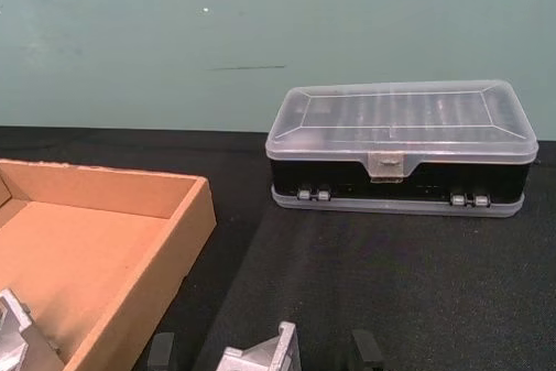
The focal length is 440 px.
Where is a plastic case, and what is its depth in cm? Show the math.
Pixel: (396, 144)
Endpoints: (265, 149), (537, 149)
Apparent size = 537 − 265 = 272 px
Actual size ≈ 15.4 cm
Depth = focal length × actual size / apparent size = 440 × 15.4 / 272 = 24.9 cm
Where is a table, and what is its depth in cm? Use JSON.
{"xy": [494, 292], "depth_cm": 22.5}
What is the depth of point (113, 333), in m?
0.20
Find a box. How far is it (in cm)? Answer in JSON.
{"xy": [193, 218], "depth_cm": 26.9}
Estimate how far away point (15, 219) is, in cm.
34.9
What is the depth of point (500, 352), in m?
0.20
